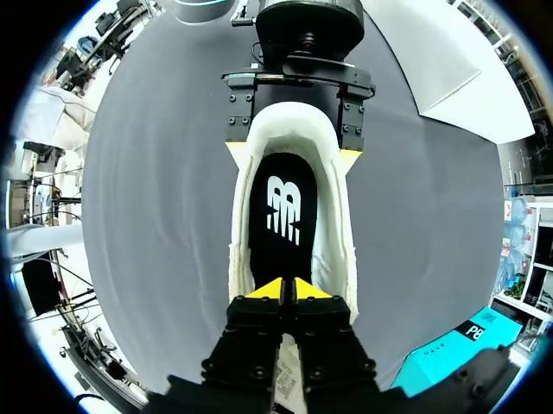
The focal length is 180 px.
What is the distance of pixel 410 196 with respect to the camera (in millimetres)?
189

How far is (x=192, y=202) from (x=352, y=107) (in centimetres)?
19.6

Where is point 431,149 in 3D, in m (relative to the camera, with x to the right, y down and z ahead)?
(0.200, -0.088, 0.187)

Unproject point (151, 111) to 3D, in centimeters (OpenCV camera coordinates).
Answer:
(-21.8, -15.9, 19.1)

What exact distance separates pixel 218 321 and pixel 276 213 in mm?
173

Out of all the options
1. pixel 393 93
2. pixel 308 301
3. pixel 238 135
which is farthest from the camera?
pixel 393 93

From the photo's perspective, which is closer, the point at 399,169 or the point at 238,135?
the point at 238,135

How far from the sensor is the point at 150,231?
0.194 metres

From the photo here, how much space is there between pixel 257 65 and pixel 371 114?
14.9 centimetres

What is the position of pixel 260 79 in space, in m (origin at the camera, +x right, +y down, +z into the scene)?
(-0.025, -0.113, 0.124)

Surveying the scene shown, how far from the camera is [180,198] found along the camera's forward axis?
7.59 inches

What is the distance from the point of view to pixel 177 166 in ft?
0.630

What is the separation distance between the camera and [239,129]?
0.133 meters

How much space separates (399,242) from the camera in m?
0.191

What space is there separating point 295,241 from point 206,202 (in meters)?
0.113

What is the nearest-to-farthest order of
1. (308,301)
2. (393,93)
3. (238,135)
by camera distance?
1. (308,301)
2. (238,135)
3. (393,93)

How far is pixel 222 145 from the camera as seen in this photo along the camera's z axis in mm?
191

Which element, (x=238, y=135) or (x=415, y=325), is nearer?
(x=238, y=135)

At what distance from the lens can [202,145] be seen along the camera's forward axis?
191mm

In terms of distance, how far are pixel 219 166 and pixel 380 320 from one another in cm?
28.7

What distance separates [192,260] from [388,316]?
27.0 centimetres

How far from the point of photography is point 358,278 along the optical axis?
0.193 meters

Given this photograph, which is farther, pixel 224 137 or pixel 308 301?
pixel 224 137
